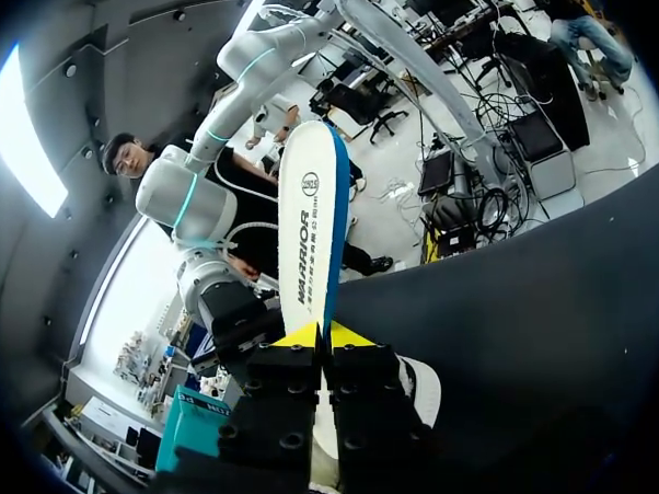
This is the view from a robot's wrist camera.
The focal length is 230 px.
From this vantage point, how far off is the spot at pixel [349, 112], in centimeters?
The camera is 260.6 centimeters from the spot at pixel [349, 112].
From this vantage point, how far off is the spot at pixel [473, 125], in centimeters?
The camera is 71.4 centimeters from the spot at pixel [473, 125].
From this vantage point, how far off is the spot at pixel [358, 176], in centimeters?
The camera is 249.0 centimeters from the spot at pixel [358, 176].
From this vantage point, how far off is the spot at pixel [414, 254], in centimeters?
The camera is 136.7 centimeters from the spot at pixel [414, 254].
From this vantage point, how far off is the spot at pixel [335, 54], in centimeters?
The camera is 341.6 centimeters from the spot at pixel [335, 54].
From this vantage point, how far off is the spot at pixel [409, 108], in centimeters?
The camera is 260.3 centimeters from the spot at pixel [409, 108].
